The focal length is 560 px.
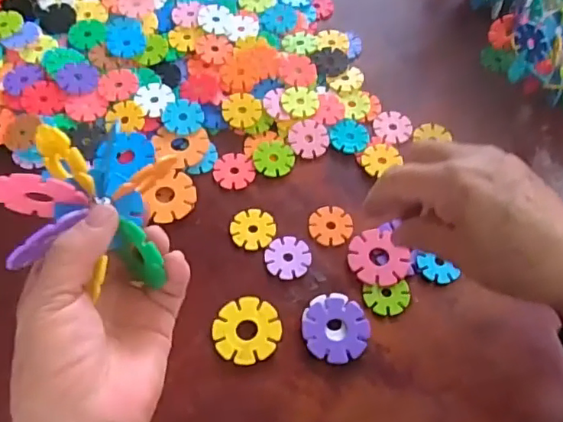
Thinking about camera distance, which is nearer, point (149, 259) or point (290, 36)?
point (149, 259)

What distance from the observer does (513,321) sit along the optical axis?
0.37 m

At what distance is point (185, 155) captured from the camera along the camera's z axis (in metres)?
0.43

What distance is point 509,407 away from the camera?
34.4 cm

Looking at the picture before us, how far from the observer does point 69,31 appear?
0.48 meters

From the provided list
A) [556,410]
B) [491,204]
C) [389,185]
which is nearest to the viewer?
[491,204]

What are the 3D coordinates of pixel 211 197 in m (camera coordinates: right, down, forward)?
(-0.051, -0.010, 0.419)

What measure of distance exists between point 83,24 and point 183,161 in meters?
0.17

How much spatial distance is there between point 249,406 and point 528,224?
7.67 inches

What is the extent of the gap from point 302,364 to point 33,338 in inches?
6.64

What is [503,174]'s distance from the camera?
27.5cm

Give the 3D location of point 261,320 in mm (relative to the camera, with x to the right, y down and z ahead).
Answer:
(-13, 72, 368)

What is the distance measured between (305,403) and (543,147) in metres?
0.29

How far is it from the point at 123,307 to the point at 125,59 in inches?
9.73

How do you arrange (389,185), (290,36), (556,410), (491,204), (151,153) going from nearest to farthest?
(491,204)
(389,185)
(556,410)
(151,153)
(290,36)

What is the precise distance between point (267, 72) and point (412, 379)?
266 mm

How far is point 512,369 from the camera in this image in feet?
1.17

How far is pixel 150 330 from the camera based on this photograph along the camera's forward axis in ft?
0.95

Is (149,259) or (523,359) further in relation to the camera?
(523,359)

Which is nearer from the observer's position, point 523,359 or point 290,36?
point 523,359

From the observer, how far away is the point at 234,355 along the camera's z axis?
0.36m

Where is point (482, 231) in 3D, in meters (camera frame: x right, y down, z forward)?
(0.097, 0.010, 0.269)

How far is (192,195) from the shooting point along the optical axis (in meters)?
0.41
